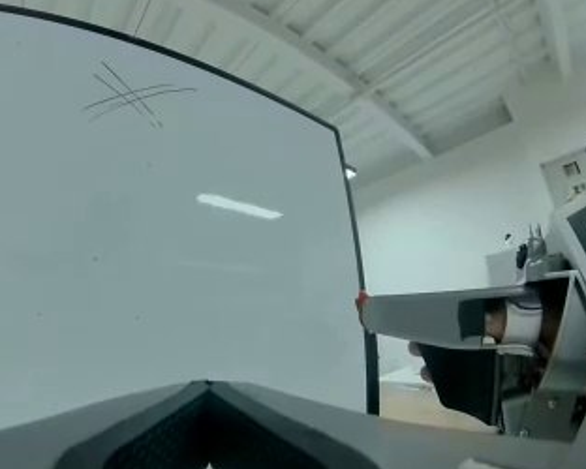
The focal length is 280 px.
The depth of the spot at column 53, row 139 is two hundred ninety-nine millimetres.
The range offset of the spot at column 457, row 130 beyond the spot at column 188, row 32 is one thousand five hundred seventy-seven millimetres.
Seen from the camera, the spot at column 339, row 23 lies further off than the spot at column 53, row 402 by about one thousand five hundred forty-seven millimetres.
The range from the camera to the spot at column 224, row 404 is eighty-seven millimetres.
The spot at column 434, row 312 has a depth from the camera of one hundred fifty-eight millimetres.
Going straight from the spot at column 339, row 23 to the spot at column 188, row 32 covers one thousand nineteen millimetres.
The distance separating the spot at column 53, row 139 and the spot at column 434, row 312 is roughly four hundred seventy-three millimetres.
